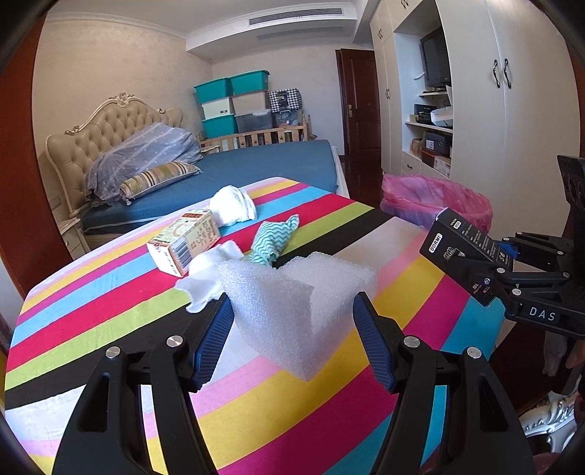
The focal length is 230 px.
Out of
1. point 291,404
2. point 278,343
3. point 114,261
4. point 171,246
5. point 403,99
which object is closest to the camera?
point 278,343

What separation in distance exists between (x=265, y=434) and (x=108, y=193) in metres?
1.738

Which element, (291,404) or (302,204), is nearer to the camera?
(291,404)

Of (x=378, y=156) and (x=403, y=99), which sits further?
(x=378, y=156)

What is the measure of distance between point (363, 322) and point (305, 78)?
423.0cm

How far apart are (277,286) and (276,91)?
3.395 m

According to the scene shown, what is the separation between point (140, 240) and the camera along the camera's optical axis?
376 mm

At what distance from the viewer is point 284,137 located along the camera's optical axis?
303.5 cm

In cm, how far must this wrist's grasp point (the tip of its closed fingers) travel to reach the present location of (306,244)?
18.6

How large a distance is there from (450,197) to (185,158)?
2122 millimetres

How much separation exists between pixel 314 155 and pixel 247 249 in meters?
1.350

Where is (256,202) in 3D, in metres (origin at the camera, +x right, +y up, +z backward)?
(-0.081, 0.082, -0.462)

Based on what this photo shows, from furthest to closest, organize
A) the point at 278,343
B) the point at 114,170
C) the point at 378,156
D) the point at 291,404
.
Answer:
the point at 378,156 → the point at 114,170 → the point at 291,404 → the point at 278,343

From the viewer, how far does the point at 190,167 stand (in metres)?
1.347

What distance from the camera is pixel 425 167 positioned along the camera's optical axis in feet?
4.656

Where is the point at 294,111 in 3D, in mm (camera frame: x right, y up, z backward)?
(-7, 1884, -2878)

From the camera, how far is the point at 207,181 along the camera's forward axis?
118.7cm

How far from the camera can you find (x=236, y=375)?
15.7 cm

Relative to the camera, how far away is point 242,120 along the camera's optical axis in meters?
2.967

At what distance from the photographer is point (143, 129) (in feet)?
5.196

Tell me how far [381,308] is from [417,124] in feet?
6.109

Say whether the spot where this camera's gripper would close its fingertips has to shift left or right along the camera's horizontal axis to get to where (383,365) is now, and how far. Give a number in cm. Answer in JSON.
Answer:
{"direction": "right", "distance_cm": 3.2}

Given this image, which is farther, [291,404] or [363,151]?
[363,151]

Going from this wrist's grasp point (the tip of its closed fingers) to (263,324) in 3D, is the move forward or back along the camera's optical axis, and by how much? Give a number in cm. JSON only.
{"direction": "back", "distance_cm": 2.5}

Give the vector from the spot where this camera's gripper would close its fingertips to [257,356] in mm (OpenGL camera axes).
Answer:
(-32, -62, -42)

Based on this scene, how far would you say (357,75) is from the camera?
288.3 centimetres

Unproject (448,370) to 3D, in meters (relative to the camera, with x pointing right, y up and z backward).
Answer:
(0.054, -0.045, -0.056)
